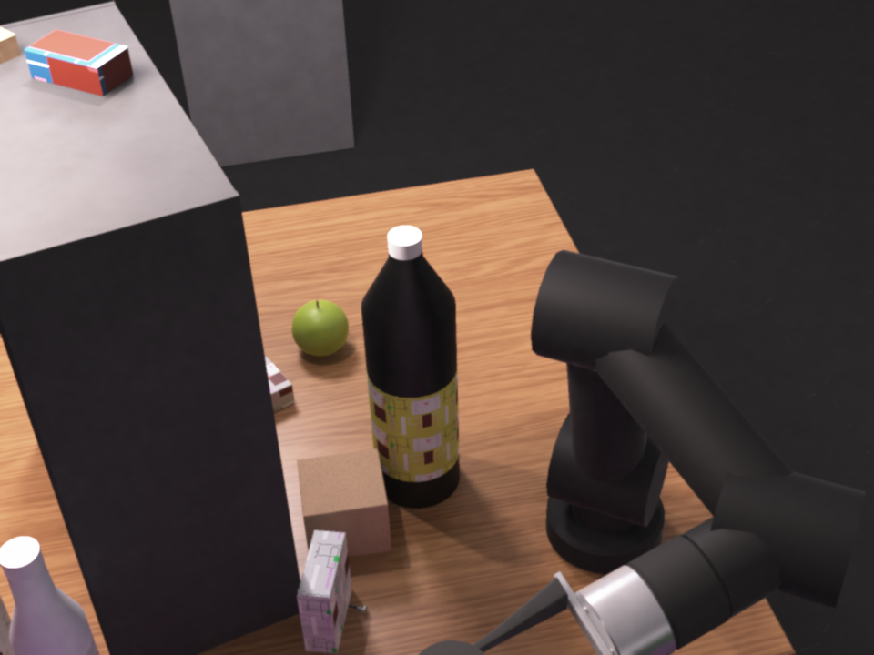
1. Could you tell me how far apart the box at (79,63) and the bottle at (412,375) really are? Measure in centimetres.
Looks like 39.9 centimetres.
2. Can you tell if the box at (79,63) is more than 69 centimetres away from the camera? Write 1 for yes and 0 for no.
1
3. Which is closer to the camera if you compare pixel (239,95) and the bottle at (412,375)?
Closer: the bottle at (412,375)
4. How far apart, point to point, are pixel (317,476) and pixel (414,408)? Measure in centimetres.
12.4 centimetres
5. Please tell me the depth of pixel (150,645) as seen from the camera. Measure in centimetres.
107.2 centimetres, roughly.
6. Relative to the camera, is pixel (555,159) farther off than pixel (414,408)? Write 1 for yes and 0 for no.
1
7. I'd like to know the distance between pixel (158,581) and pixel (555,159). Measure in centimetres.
Just about 222.3 centimetres.
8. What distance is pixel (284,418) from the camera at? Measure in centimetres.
Looks like 134.2 centimetres.
